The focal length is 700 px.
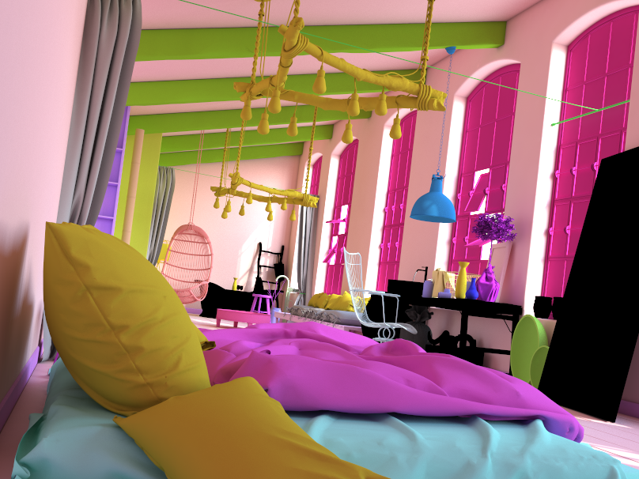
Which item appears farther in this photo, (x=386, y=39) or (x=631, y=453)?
(x=386, y=39)

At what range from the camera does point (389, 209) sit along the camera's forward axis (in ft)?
37.2

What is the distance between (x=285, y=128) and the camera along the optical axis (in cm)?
1376

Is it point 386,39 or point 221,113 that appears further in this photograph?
point 221,113

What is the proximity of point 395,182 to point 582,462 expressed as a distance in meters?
9.05

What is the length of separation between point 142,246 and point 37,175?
29.6 feet

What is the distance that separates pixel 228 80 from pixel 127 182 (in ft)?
11.0

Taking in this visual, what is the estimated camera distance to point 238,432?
70.7 inches

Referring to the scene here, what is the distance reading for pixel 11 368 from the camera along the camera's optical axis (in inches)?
113

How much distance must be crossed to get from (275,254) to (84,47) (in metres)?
10.8

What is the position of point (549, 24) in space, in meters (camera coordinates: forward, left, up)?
(7.47, -2.42, 2.26)

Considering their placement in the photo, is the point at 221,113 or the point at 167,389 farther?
the point at 221,113

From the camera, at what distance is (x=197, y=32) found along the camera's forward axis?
7.16 meters

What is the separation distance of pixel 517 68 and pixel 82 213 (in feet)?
18.0

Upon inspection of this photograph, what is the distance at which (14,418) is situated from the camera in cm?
287

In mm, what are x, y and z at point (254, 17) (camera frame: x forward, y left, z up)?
(7062, 645, 2192)

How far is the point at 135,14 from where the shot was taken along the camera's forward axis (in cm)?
534

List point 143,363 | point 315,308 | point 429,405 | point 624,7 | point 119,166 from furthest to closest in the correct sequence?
point 315,308
point 119,166
point 624,7
point 429,405
point 143,363

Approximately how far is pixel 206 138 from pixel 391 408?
11.3 m

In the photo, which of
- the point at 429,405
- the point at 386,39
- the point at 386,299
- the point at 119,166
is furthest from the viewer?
the point at 119,166

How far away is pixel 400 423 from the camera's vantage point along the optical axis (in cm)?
242

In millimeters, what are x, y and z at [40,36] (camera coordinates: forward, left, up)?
(2372, 924, 671)

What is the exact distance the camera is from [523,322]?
677cm
